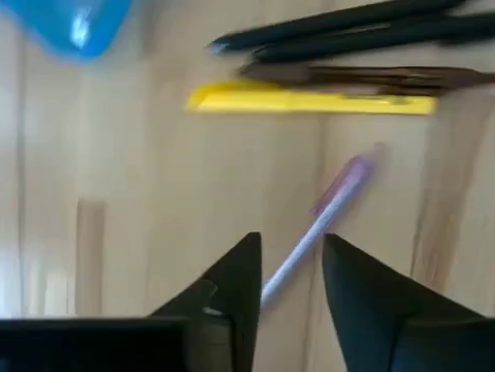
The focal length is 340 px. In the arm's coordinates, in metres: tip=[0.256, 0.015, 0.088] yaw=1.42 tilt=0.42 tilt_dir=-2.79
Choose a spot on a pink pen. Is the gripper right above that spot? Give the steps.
Pink pen: pixel (326, 211)
Where the gripper would land: (311, 223)
Gap right in the picture ≈ 0.009 m
Gap up in the picture ≈ 0.007 m
Picture right, in the arm's axes = (cos(yaw), sin(yaw)) = (cos(1.42), sin(1.42)) = (0.150, 0.989)
Picture up, in the arm's axes = (-sin(yaw), cos(yaw)) = (-0.989, 0.150)
Move = gap right × picture right + gap up × picture up = 0.009 × (0.150, 0.989) + 0.007 × (-0.989, 0.150) = (-0.006, 0.010) m
New position = tip + move = (0.256, 0.015) + (-0.006, 0.010) = (0.250, 0.025) m
Distance to move = √((-0.006)² + 0.010²) = 0.012 m
Lined up (within 0.02 m)? 0.012 < 0.02, so yes
